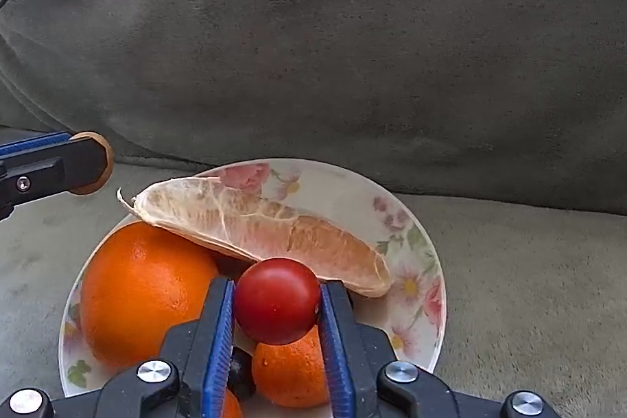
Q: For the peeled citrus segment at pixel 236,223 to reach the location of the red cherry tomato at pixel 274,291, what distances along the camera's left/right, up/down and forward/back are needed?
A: right by 15 mm / down by 12 mm / back by 64 mm
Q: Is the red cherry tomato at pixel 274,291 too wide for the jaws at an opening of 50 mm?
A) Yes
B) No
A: B) No
